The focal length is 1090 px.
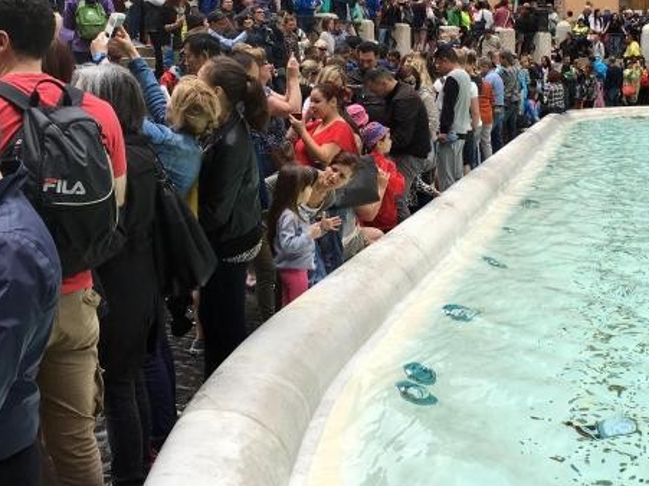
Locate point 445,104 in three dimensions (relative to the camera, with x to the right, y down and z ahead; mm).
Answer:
(1187, -1365, 10622)

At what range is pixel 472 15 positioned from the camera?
27.0m

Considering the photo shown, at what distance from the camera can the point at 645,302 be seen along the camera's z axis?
20.6 ft

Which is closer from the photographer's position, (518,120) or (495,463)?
(495,463)

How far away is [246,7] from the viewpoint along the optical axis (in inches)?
578

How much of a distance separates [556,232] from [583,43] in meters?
19.2

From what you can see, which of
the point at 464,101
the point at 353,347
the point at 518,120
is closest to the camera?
the point at 353,347

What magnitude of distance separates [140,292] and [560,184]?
8006 millimetres

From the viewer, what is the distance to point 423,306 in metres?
5.98

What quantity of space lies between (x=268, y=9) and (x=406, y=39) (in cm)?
730

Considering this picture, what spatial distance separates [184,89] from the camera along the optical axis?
441 cm

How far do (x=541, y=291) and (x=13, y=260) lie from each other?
14.9 ft

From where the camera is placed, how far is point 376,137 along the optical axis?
7.26 metres

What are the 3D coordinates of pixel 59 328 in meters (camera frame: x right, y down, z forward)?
(-0.76, 0.24, 3.23)

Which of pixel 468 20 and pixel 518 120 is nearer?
pixel 518 120

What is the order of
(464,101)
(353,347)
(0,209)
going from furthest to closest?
(464,101), (353,347), (0,209)

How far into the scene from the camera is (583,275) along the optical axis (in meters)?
6.96

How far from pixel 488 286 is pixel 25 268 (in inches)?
175

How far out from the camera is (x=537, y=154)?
13597mm

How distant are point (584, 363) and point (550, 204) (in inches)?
191

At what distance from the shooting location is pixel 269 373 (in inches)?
156

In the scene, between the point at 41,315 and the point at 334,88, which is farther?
the point at 334,88

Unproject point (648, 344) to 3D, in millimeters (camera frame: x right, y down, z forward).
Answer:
(1639, 517, 5456)
